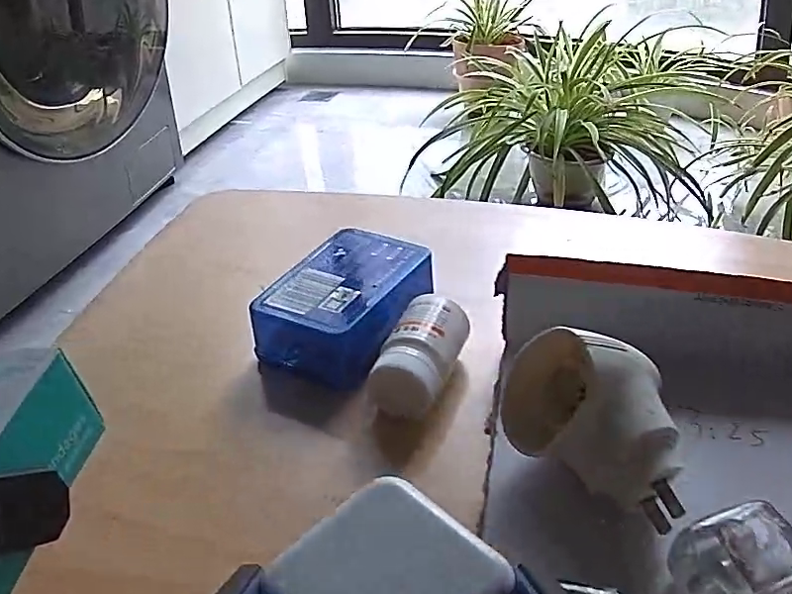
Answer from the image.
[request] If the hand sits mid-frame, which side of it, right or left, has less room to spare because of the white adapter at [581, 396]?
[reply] Right.
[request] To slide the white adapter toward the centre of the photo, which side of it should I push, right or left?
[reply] Right.
